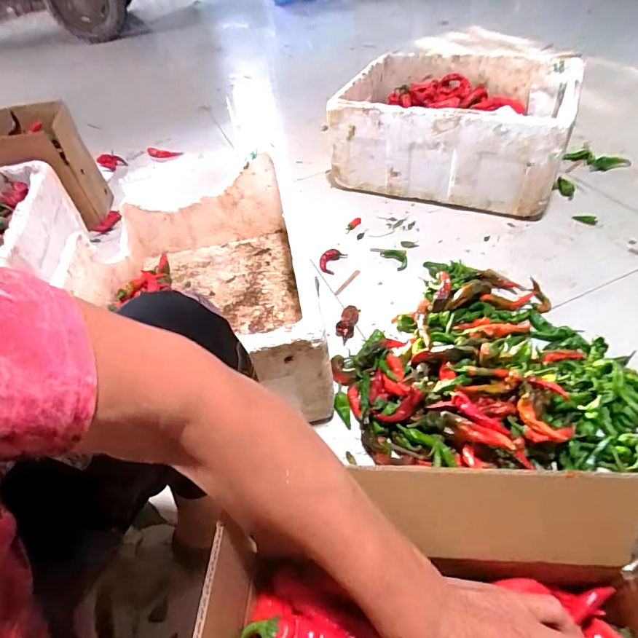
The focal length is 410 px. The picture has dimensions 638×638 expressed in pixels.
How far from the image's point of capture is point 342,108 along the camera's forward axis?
3.598 ft

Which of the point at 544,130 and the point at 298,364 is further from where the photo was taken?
the point at 544,130

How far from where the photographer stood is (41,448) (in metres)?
0.20

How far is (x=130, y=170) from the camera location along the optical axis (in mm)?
1574

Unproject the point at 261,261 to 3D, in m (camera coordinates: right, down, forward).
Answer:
(-0.143, -0.145, 1.039)

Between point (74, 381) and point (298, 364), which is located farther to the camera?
point (298, 364)

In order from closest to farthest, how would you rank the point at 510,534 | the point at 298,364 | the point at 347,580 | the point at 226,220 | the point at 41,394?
the point at 41,394, the point at 347,580, the point at 510,534, the point at 298,364, the point at 226,220

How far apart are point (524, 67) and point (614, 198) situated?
20.50 inches

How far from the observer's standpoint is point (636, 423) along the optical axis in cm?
68.7

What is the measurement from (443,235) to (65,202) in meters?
1.00

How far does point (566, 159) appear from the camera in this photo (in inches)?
52.62

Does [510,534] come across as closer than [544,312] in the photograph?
Yes

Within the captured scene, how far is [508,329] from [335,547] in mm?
694

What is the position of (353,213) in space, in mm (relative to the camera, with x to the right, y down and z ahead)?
(98, -297, 1171)

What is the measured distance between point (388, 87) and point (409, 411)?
1183 mm

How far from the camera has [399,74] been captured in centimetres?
138.5

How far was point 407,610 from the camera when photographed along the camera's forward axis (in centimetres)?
25.9

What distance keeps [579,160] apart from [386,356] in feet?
3.44

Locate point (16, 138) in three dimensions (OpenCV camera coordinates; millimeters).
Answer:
(-786, -470, 1077)

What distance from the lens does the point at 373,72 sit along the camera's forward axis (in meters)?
1.32

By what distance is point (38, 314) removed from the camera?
0.20 m

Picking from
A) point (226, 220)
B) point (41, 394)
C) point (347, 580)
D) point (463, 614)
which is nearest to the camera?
point (41, 394)

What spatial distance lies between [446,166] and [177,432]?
108.3cm
